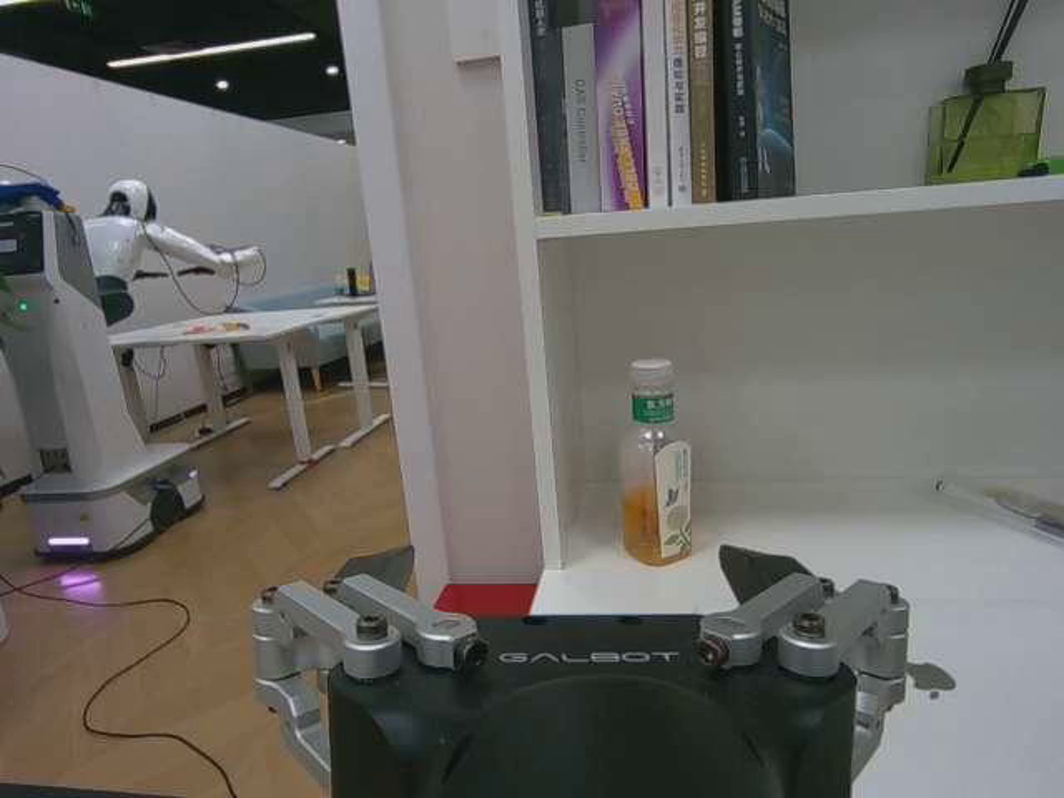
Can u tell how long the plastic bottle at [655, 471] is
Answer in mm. About 199 mm.
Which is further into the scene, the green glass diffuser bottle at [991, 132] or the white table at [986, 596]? The green glass diffuser bottle.
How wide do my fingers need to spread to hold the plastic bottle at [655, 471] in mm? About 65 mm.
